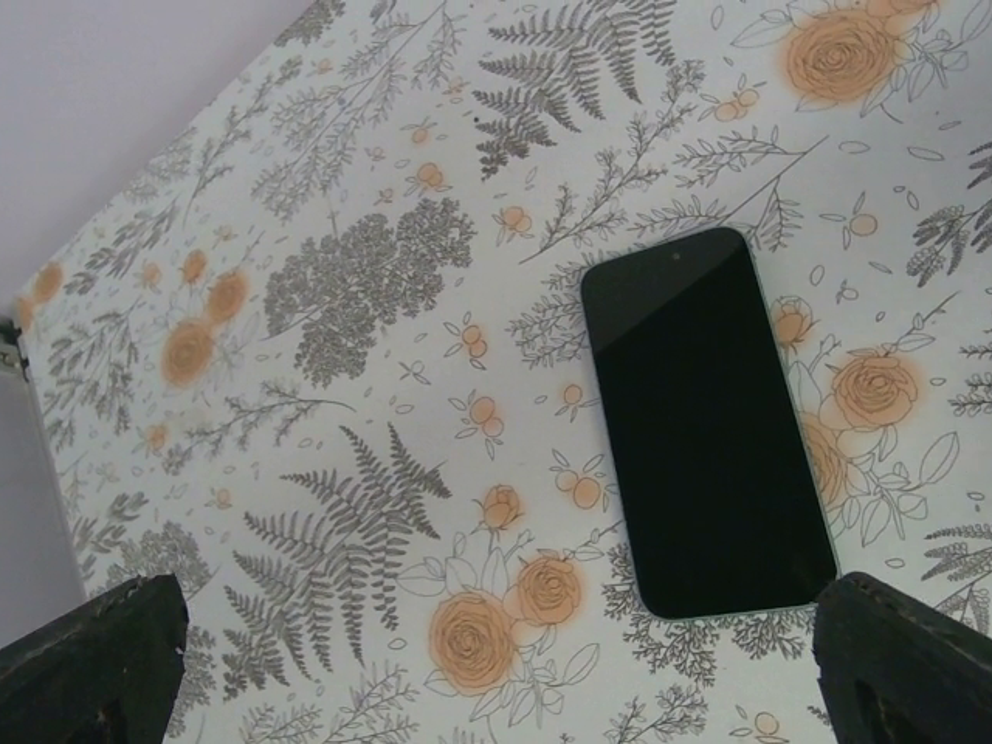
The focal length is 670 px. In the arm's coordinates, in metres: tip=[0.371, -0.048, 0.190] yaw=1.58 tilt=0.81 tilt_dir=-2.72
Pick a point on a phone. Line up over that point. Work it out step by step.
Phone: pixel (730, 546)
Spot straight below the gripper: (686, 584)
Gap right in the image ≈ 0.017 m
Gap up in the image ≈ 0.013 m
Image right, in the arm's axes = (cos(yaw), sin(yaw)) = (cos(1.58), sin(1.58)) = (-0.009, 1.000)
Image up, in the arm's axes = (-sin(yaw), cos(yaw)) = (-1.000, -0.009)
Move = gap right × image right + gap up × image up = 0.017 × (-0.009, 1.000) + 0.013 × (-1.000, -0.009) = (-0.013, 0.017) m
Target = tip + move = (0.371, -0.048) + (-0.013, 0.017) = (0.358, -0.031) m
Length of the move = √((-0.013)² + 0.017²) = 0.021 m
Already lined up (within 0.02 m)? 0.021 ≥ 0.02, so no
